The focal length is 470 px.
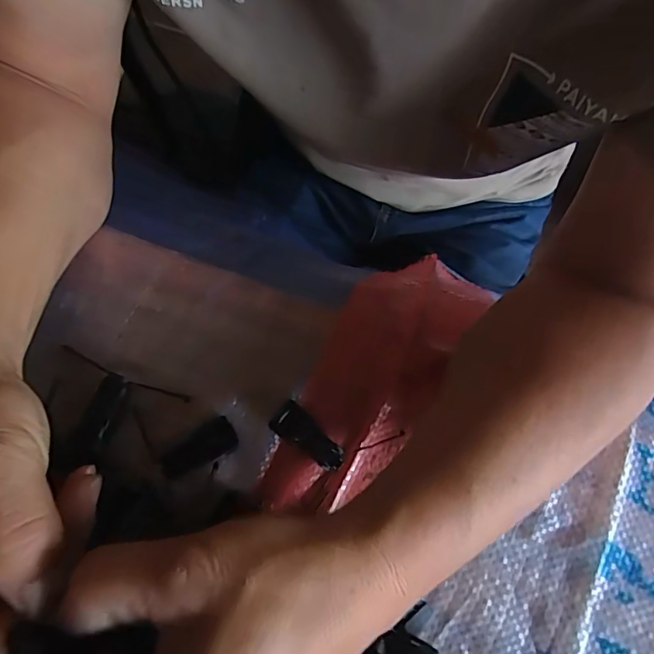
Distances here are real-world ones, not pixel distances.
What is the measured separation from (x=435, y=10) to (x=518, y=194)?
0.278 meters

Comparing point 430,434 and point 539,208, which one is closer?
point 430,434

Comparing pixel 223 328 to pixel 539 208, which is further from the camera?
pixel 539 208

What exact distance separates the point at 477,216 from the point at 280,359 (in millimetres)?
261

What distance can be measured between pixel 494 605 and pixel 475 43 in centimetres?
29.6

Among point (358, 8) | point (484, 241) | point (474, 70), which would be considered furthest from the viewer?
point (484, 241)

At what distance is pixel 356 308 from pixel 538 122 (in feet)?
0.481

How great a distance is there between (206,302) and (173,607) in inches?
7.72

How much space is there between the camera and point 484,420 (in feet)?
0.684

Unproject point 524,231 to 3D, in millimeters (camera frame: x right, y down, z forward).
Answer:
(194, -94, 465)

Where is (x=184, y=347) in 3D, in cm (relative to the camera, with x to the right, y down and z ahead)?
(-9.1, 1.3, 30.4)

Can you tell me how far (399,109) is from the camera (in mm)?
290

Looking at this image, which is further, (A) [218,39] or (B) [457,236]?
(B) [457,236]

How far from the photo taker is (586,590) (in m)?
0.265

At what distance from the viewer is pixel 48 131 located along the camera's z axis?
0.925 ft

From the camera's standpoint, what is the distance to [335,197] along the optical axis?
0.452 m

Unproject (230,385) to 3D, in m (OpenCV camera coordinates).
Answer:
(-0.060, 0.036, 0.295)

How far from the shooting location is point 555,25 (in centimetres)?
20.9

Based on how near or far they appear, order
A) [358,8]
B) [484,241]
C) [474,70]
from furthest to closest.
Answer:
[484,241]
[474,70]
[358,8]

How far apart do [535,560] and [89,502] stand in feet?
0.779

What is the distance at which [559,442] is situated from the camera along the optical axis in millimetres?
207

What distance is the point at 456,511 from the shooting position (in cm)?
18.0

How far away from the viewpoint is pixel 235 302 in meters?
0.310
